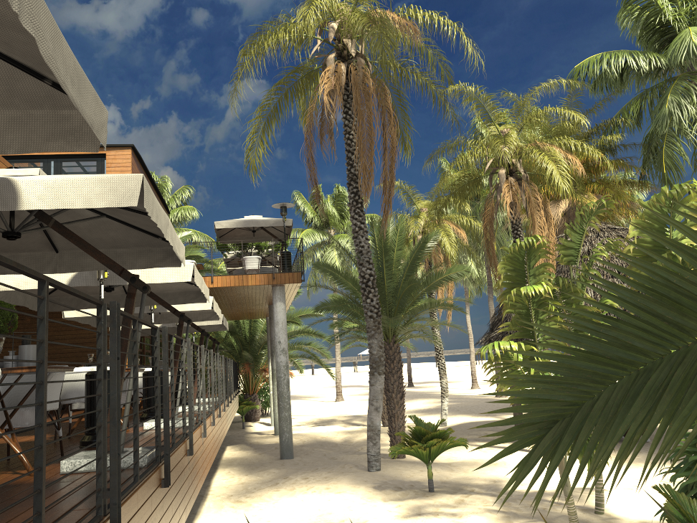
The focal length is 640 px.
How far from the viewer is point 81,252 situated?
613 centimetres

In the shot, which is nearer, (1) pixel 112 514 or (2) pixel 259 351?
(1) pixel 112 514

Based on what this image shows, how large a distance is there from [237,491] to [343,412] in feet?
73.0

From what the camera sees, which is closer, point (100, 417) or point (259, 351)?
point (100, 417)

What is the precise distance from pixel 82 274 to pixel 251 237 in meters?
14.7

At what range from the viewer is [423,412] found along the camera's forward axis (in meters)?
31.3

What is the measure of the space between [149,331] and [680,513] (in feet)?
44.0

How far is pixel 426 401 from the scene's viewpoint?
129ft

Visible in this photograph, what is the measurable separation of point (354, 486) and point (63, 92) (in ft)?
36.3

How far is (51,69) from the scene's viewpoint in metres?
2.12

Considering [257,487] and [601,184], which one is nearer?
[257,487]

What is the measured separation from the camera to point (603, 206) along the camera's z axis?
10216mm

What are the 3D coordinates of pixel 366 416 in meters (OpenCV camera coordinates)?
(0.83, 7.30, 30.20)

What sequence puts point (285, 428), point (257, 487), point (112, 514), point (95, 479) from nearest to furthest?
point (112, 514)
point (95, 479)
point (257, 487)
point (285, 428)

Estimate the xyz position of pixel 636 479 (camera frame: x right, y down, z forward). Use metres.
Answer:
(5.56, 4.20, 12.44)

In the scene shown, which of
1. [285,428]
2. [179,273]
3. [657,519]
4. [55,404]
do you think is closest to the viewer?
[55,404]

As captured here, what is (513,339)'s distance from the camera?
1791cm

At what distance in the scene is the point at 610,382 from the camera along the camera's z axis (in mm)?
1357

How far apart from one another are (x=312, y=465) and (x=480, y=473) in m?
4.59

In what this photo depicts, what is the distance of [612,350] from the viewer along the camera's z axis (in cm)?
132

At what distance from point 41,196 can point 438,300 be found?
13.9 metres

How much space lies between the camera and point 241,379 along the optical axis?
105ft

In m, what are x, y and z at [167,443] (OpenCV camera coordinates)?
(-1.31, 1.32, 4.64)
